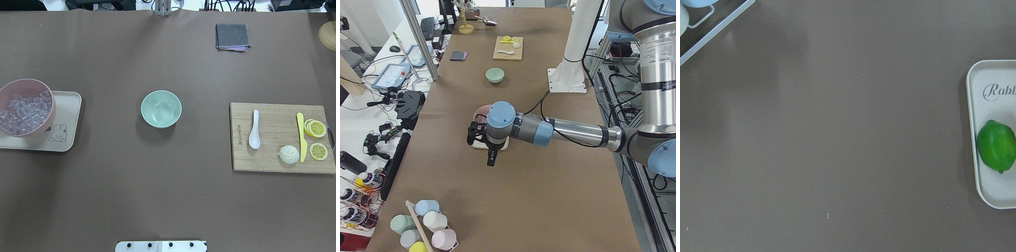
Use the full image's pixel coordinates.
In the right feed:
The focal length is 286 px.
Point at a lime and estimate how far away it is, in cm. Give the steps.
Position in the image: (996, 144)
Opposite edges: (987, 166), (1006, 125)
Size in pixels = √((1006 − 987)² + (166 − 125)²) = 45 px
Real size ≈ 6.2 cm
Depth = focal length × real size / size in pixels = 286 × 6.2 / 45 = 39.4 cm
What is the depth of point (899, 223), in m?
0.403
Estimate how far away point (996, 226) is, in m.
0.414
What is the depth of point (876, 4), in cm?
45.7
